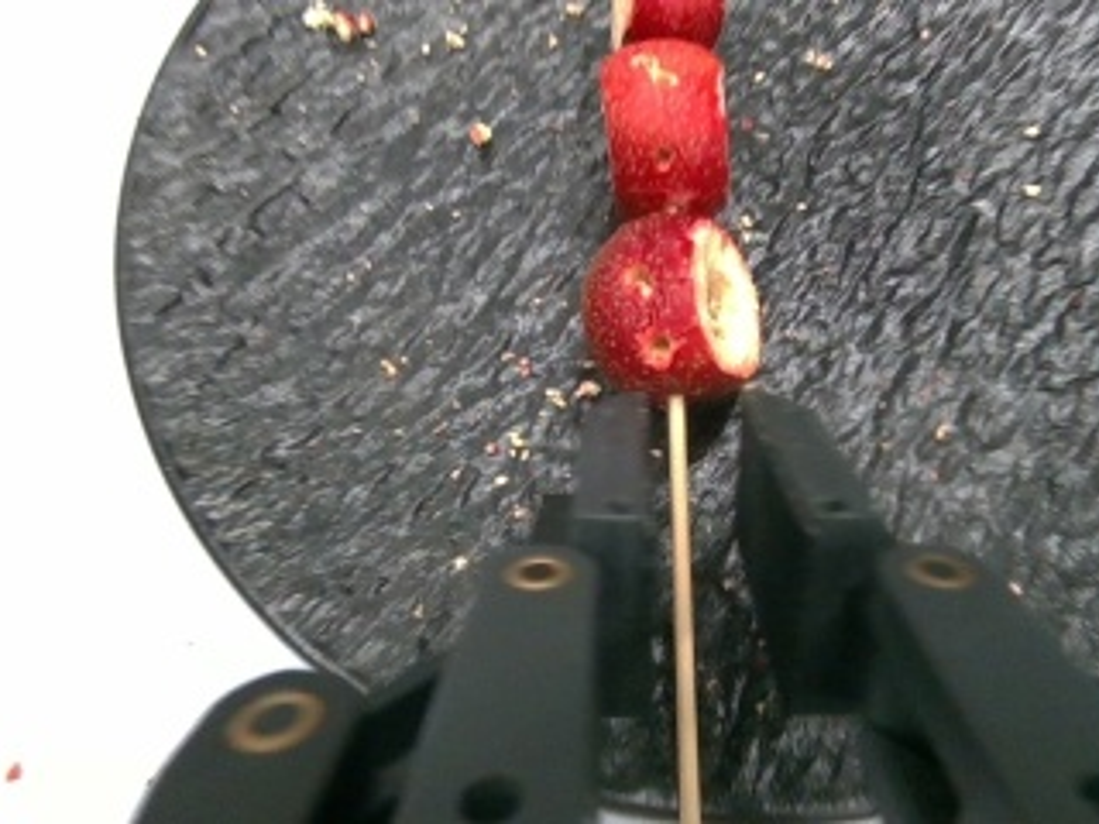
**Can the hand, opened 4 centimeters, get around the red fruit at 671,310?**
Yep

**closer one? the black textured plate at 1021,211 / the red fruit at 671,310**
The red fruit

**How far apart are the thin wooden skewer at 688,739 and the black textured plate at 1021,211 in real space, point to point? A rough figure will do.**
12 centimeters

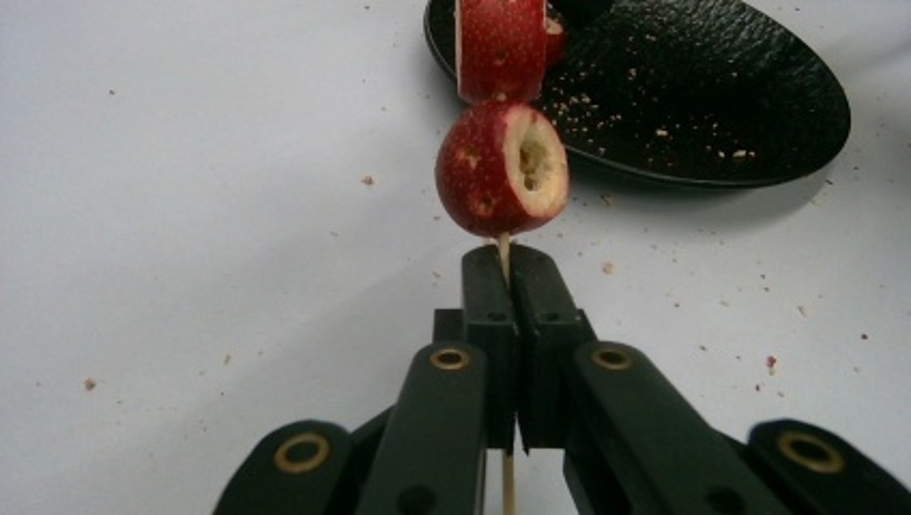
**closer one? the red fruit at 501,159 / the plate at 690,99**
The red fruit

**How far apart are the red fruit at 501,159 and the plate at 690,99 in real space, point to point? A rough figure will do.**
20 centimeters

